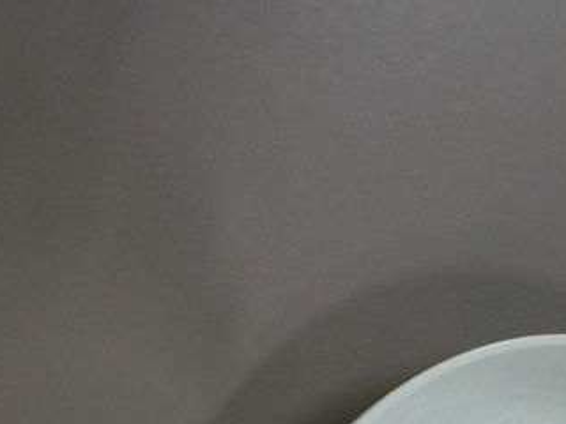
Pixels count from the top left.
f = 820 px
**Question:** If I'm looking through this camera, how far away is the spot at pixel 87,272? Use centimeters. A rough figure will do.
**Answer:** ~21cm

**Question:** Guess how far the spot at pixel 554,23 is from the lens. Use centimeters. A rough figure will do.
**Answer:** ~27cm

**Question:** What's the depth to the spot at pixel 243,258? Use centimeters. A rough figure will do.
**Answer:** ~23cm

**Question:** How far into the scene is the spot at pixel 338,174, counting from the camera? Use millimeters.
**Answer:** ~239mm

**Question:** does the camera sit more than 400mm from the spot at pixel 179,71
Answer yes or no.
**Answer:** No

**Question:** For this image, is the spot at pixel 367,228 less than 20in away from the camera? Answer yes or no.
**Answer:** Yes

